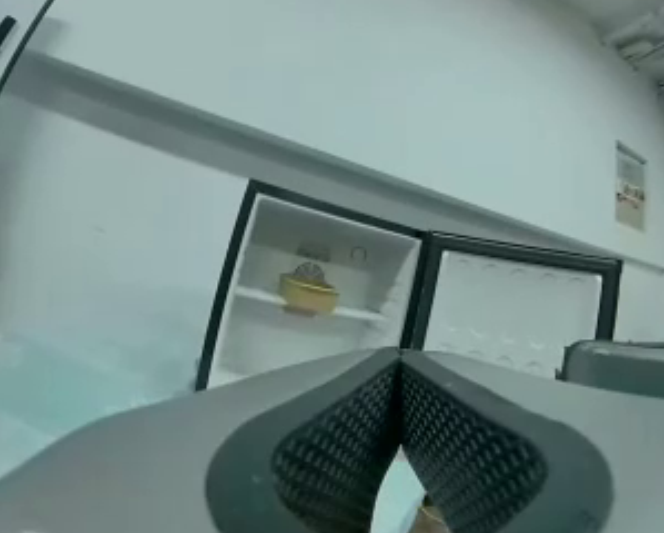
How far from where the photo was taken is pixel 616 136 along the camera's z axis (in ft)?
4.987

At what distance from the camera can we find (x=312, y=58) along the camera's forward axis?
113.3cm

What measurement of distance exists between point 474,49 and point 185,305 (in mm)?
1672

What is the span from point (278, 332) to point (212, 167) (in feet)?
2.298

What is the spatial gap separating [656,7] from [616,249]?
5.343ft

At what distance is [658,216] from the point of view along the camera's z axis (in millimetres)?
1650

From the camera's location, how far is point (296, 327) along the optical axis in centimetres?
93.4

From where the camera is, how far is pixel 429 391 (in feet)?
0.306

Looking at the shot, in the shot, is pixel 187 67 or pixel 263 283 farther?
pixel 187 67

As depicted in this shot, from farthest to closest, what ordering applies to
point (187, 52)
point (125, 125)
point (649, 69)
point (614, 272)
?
point (649, 69)
point (125, 125)
point (187, 52)
point (614, 272)

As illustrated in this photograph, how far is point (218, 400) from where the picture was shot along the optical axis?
0.274ft

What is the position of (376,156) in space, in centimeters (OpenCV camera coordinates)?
(16.2, -41.5, 122.0)

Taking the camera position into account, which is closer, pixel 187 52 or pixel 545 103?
pixel 187 52

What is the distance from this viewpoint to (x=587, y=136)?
145.9cm

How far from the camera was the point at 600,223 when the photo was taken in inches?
59.57

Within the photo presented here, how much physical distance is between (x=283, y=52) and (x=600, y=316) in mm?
1302

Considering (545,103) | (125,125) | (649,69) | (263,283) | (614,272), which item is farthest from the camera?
(649,69)

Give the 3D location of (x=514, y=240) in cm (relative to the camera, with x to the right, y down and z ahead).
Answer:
(88.7, -9.5, 149.9)

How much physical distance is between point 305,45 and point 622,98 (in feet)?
7.081

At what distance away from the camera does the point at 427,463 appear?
9.2 centimetres

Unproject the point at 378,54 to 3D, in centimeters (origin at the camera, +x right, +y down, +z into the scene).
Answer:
(16.5, -86.2, 118.1)

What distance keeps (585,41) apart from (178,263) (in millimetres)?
2624

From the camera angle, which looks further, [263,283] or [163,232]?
[163,232]
